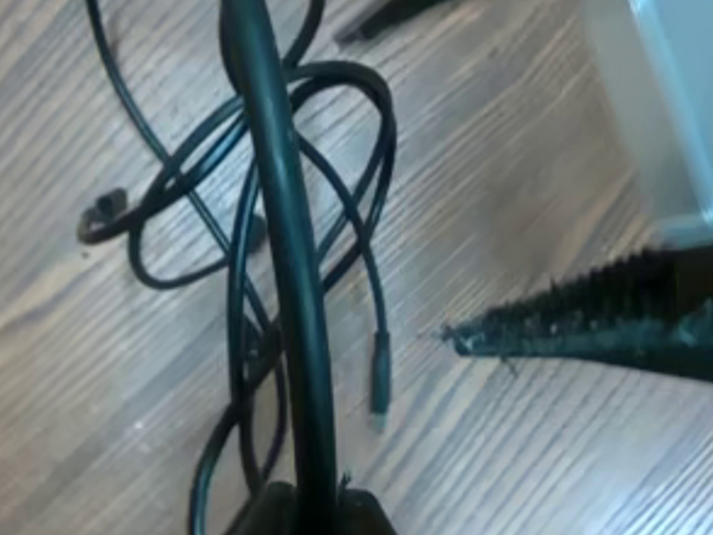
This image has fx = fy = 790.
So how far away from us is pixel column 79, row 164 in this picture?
38.0 cm

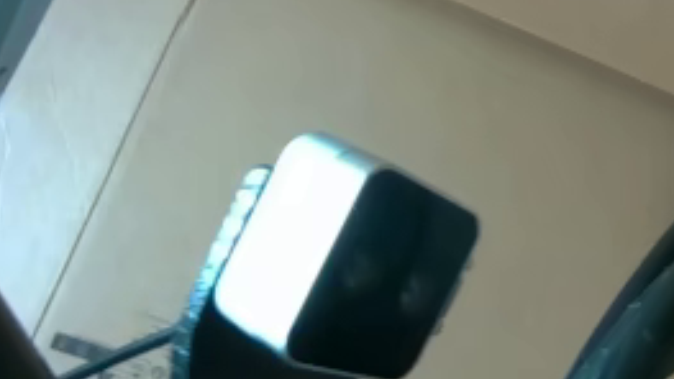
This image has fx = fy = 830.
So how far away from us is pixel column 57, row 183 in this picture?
105.9 cm

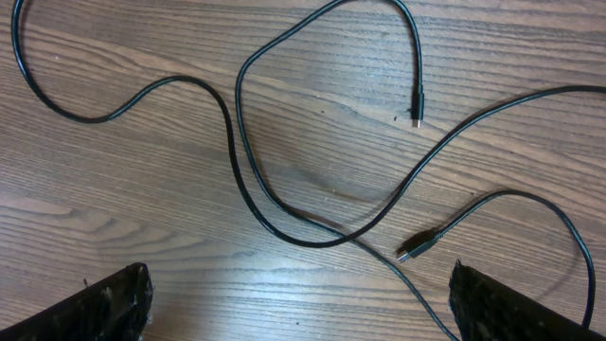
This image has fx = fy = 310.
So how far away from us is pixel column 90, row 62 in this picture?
27.0 cm

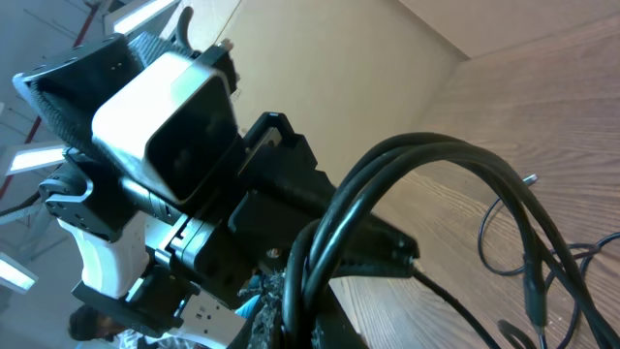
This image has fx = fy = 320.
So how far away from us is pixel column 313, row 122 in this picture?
101.7 cm

